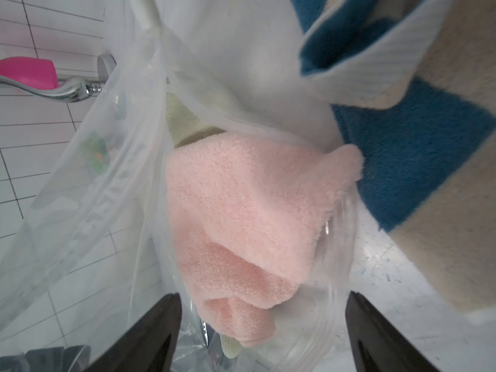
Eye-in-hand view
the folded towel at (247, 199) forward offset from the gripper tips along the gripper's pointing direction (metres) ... 0.07
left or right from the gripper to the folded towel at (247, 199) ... left
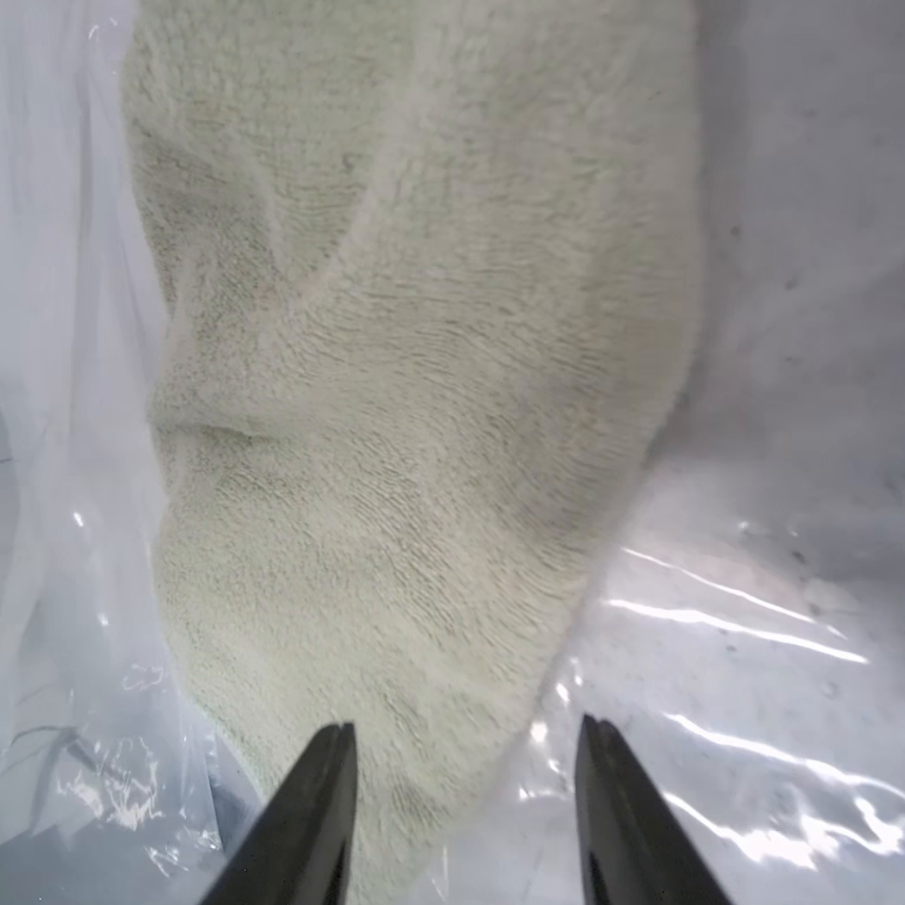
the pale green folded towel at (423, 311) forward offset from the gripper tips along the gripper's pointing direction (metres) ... 0.06
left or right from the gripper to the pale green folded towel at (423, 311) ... left
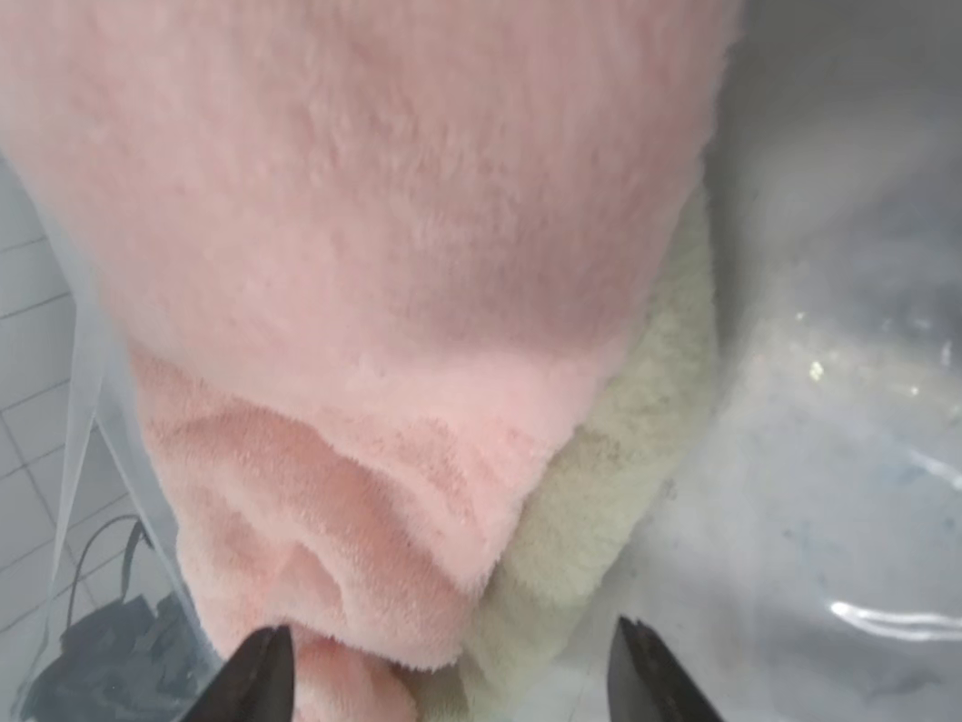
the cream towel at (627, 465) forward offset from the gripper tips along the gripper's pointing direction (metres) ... 0.04
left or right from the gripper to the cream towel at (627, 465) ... right
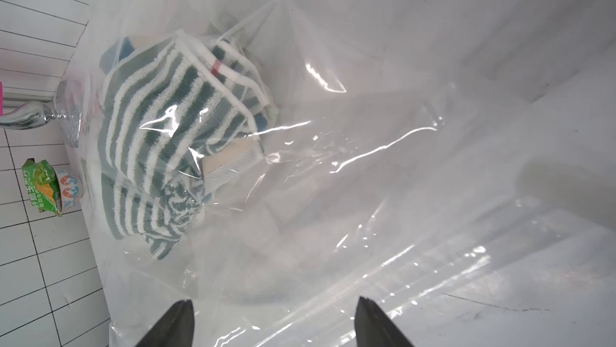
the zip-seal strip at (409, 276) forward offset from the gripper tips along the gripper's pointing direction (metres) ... 0.10
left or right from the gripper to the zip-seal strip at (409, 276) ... right
